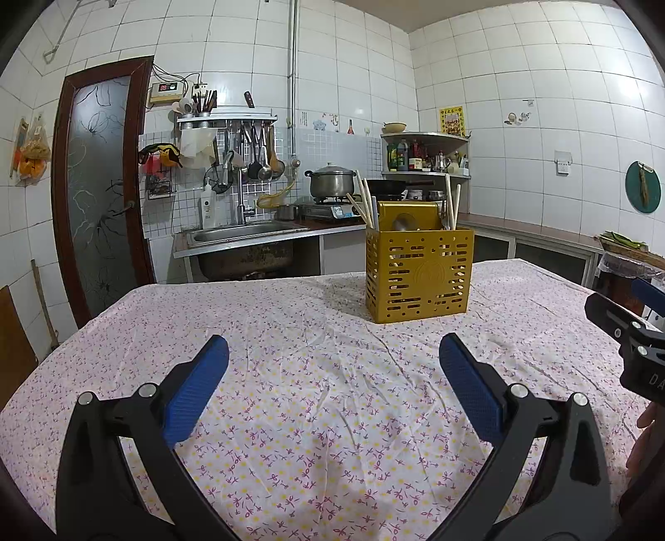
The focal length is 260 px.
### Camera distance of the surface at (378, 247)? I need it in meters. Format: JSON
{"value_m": 0.328}

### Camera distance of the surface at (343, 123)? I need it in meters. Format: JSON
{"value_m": 1.681}

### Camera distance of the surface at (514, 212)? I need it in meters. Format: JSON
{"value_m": 1.567}

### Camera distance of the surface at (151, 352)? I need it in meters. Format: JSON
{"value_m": 0.260}

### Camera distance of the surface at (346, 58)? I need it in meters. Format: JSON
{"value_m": 1.546}

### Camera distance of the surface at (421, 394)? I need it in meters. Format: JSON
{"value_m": 0.212}

